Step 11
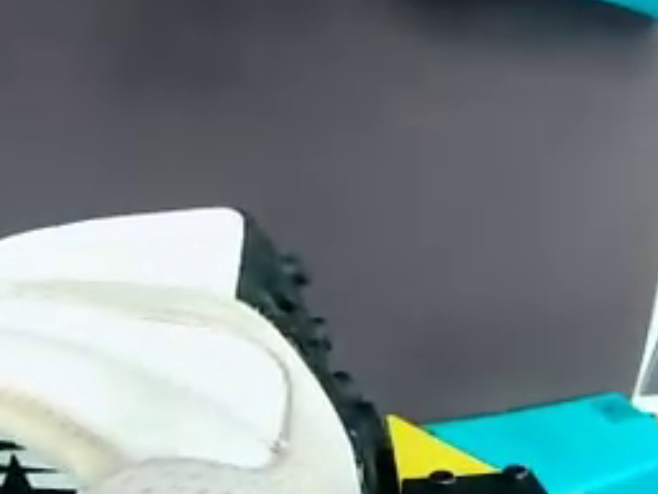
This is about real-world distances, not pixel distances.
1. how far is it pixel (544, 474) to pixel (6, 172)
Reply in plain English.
Roughly 0.481 meters in a straight line.
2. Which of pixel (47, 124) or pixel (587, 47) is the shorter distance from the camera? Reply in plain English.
The closer one is pixel (47, 124).
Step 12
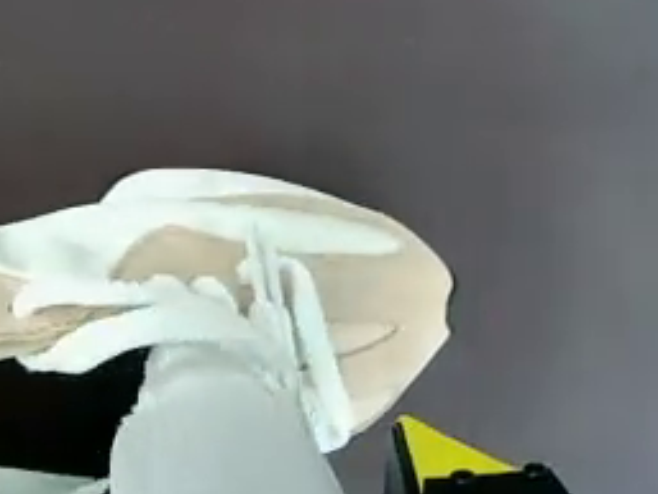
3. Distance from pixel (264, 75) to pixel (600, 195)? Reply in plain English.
The distance is about 0.228 meters.
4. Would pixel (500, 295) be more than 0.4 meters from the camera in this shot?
no
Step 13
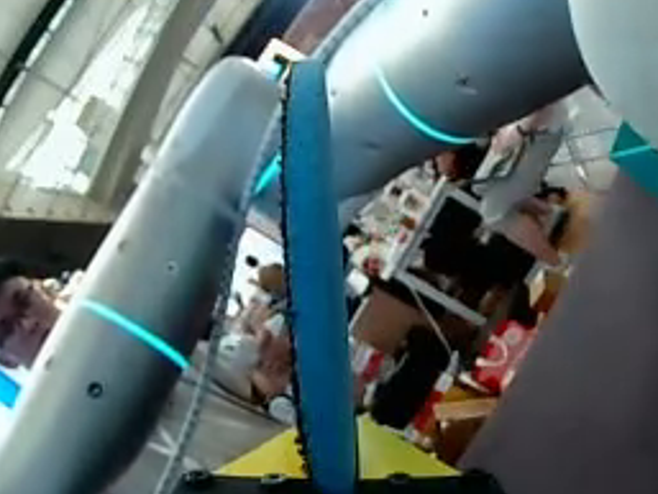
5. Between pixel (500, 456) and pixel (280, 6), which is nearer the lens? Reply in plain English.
Pixel (500, 456), it seems.
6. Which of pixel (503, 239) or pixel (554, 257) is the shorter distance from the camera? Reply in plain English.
Pixel (554, 257) is in front.
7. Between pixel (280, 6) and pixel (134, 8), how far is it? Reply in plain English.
Approximately 2.023 meters.
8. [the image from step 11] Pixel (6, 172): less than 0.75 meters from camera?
yes
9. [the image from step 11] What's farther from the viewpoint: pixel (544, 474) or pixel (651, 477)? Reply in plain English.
Pixel (651, 477) is the farther one.
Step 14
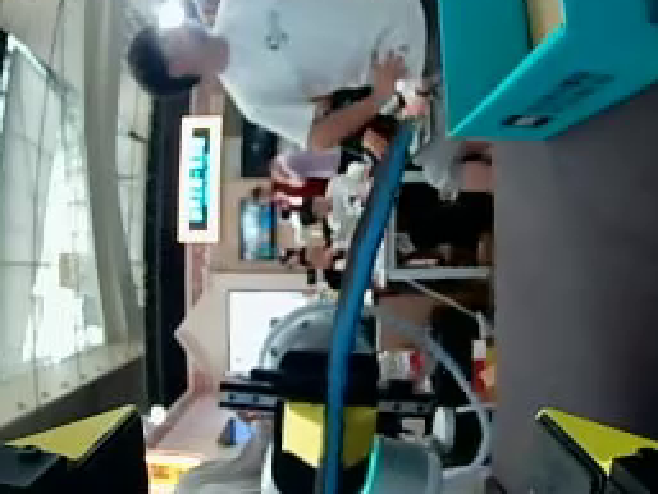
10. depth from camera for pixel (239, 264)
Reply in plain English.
Pixel (239, 264) sits about 7.241 meters away.
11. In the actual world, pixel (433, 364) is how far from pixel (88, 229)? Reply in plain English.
Just about 5.470 meters.
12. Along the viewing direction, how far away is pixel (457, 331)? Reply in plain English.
Pixel (457, 331) sits about 2.545 meters away.
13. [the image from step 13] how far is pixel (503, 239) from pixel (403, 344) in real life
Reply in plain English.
Straight line: 0.739 meters.
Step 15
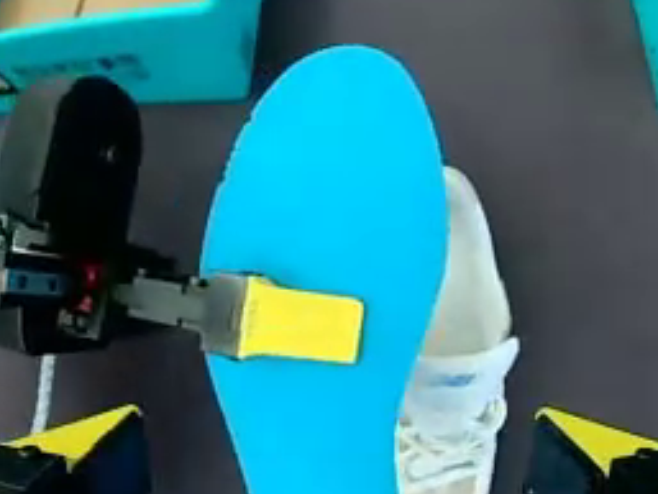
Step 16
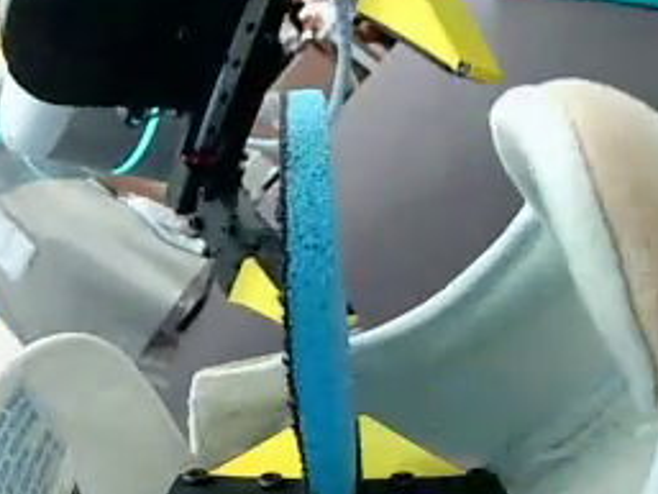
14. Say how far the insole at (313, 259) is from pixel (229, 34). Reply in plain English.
Around 0.134 meters, point to point.
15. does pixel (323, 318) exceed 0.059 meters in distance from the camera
yes
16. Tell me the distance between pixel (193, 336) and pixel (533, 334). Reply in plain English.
0.654 meters or so.
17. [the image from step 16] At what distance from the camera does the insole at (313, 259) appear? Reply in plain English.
It's 0.079 meters away.
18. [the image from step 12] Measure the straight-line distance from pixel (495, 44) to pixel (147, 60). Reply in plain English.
I get 0.176 meters.
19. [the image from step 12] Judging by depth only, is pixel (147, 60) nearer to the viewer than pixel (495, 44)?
yes
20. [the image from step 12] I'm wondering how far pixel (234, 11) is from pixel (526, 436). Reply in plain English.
I get 0.281 meters.
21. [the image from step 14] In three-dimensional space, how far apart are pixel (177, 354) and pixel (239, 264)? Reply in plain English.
The distance is about 1.624 meters.
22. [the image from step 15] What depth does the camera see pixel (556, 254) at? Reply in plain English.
It's 0.439 meters away.
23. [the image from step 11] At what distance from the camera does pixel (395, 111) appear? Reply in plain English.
0.407 meters, roughly.
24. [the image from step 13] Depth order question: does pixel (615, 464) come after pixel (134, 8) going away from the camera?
no
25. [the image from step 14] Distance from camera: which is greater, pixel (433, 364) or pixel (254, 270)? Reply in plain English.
Pixel (254, 270), it's more distant.
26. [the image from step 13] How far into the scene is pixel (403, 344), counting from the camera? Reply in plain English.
Estimated at 2.681 meters.
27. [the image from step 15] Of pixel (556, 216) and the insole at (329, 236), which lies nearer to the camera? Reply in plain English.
I'd say the insole at (329, 236).
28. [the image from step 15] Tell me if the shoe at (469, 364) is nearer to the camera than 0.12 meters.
no
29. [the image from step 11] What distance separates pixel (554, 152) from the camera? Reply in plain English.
Around 0.447 meters.
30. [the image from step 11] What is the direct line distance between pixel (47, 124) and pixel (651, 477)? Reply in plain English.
About 0.641 meters.
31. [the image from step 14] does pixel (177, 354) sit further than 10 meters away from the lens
no
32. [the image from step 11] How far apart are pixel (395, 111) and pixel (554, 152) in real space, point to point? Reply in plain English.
About 0.156 meters, straight-line.
